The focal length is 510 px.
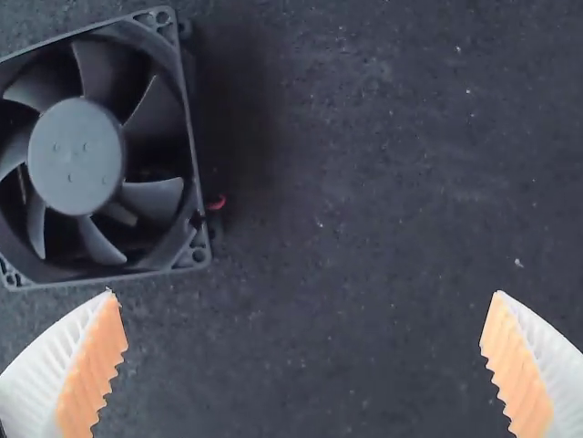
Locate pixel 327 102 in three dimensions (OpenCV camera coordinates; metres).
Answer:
(0.011, -0.050, 0.193)

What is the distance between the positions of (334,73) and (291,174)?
44mm

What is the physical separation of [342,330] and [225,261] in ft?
0.195

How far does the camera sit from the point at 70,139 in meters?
0.162

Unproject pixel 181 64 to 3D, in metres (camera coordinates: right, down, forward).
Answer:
(-0.040, -0.057, 0.161)

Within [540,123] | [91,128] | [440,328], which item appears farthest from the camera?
[440,328]

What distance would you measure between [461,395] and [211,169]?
0.162 meters

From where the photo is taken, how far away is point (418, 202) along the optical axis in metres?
0.203

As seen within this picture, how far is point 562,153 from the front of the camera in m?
0.199

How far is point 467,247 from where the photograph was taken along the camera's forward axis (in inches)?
8.21

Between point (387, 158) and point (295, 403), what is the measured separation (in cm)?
12.1

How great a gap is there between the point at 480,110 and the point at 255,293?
123mm

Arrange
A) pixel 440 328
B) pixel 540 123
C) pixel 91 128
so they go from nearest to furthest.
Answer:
pixel 91 128, pixel 540 123, pixel 440 328

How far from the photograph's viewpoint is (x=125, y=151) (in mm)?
164

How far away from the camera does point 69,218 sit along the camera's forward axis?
0.585 ft

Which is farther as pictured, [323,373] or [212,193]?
[323,373]

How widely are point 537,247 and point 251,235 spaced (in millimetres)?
131

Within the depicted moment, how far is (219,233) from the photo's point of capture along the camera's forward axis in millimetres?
204

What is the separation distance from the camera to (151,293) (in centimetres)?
21.1

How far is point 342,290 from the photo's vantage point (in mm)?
212

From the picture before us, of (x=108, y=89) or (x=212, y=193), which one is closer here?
(x=108, y=89)

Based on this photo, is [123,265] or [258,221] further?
[258,221]

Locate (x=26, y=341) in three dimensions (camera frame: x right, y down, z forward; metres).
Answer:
(-0.141, 0.058, 0.218)
